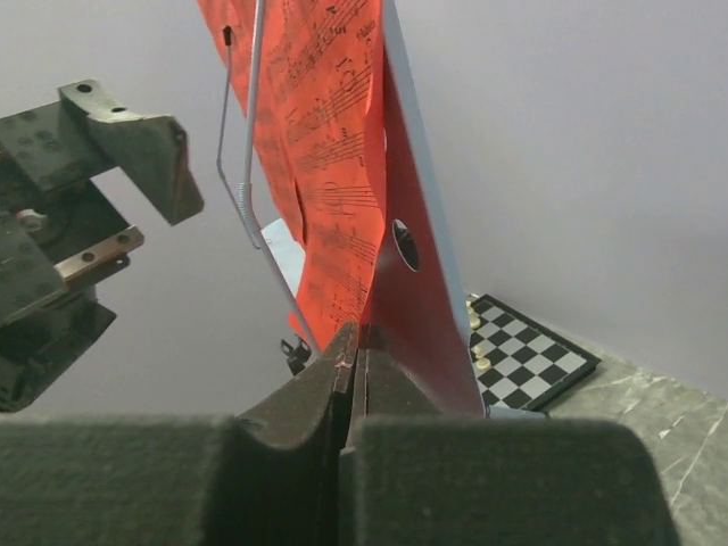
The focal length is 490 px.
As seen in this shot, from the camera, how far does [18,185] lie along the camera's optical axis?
271 millimetres

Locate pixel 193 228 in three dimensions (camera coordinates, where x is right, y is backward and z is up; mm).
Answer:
(-282, -829, 75)

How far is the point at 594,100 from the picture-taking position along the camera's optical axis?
0.574 meters

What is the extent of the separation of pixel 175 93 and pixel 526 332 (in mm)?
710

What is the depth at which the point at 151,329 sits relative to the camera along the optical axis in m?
0.833

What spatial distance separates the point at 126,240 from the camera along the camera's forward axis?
0.275 meters

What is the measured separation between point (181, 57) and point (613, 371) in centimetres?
83.2

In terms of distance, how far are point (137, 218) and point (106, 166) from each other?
55.4 centimetres

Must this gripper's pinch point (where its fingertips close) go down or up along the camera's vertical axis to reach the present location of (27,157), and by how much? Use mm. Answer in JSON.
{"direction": "up", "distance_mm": 78}

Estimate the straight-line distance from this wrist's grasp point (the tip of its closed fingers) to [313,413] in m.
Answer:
0.071

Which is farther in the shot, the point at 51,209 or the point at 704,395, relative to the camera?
the point at 704,395

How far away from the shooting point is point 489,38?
65.8 centimetres

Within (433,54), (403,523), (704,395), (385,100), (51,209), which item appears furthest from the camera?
(433,54)

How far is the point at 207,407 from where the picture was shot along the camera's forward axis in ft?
2.981

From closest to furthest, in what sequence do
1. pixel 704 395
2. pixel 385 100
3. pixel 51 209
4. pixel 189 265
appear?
pixel 385 100
pixel 51 209
pixel 704 395
pixel 189 265

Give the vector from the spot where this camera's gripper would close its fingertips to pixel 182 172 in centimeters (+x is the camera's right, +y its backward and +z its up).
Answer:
(-8.6, -8.8, 6.6)

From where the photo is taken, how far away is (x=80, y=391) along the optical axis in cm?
80.3

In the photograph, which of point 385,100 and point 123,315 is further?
point 123,315

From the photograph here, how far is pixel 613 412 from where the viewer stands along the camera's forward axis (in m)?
0.685

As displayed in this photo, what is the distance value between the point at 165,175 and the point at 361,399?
19.3 centimetres

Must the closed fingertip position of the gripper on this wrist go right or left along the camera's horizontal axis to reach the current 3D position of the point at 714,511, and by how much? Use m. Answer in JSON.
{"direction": "right", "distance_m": 0.387}

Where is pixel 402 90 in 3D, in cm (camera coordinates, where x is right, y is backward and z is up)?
(1.0, -13.2, 4.9)

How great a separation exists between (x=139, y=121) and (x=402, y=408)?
207mm

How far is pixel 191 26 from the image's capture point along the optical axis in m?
0.776

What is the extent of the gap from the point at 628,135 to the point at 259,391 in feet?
2.450

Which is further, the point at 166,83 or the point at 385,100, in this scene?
the point at 166,83

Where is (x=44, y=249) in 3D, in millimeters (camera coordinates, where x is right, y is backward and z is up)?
(-166, -260, 12)
